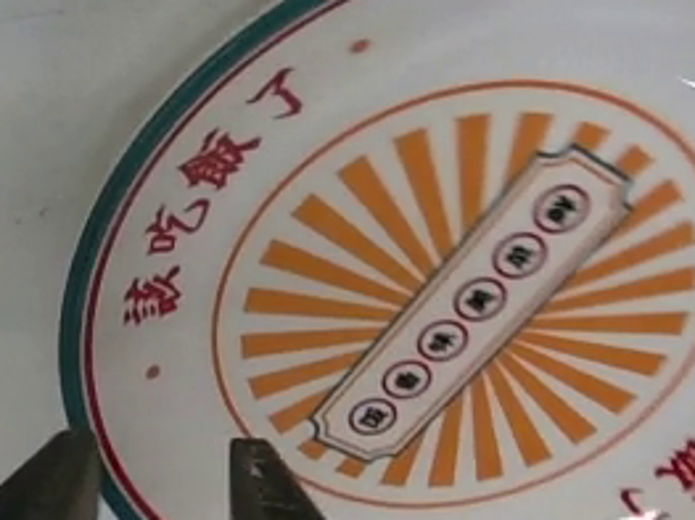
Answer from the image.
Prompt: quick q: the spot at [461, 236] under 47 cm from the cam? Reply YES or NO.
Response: YES

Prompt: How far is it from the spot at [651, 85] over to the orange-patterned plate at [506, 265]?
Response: about 5 cm

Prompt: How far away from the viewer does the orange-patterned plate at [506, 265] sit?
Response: about 26 cm

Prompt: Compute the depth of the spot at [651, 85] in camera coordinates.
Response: about 24 cm

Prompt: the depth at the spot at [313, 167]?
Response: about 23 cm

